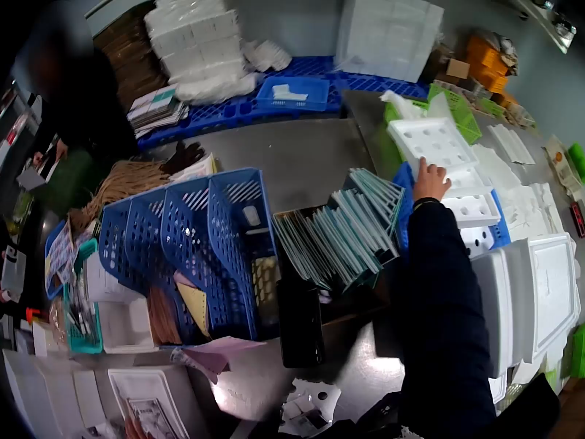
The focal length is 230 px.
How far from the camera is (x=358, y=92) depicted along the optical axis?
0.91m

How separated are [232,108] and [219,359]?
6.310 ft

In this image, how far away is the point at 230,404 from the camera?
0.42 meters

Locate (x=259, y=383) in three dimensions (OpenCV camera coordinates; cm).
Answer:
(-9.2, 40.5, 44.7)

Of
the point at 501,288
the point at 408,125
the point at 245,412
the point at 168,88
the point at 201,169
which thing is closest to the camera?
the point at 501,288

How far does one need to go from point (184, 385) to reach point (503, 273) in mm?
726

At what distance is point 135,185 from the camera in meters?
0.65

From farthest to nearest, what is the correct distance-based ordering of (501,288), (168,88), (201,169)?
(168,88), (201,169), (501,288)

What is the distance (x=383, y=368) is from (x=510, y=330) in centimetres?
34.3

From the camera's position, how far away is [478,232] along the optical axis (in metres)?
0.54

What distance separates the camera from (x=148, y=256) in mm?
356

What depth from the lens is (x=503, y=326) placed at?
0.21m

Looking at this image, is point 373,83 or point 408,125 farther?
point 373,83

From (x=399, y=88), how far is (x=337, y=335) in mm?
2315

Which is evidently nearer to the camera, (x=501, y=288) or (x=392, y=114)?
(x=501, y=288)

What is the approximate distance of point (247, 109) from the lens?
1792mm

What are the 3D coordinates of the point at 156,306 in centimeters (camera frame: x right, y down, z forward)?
(-30.2, 18.1, 39.9)

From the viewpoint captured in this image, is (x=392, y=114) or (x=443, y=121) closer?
(x=443, y=121)

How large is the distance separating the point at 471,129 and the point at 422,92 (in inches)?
62.58

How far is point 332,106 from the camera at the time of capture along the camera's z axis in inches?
69.26

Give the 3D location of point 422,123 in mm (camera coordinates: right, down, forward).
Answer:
(386, -299, 554)

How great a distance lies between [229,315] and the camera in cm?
51.6

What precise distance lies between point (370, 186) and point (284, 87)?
178.3 centimetres
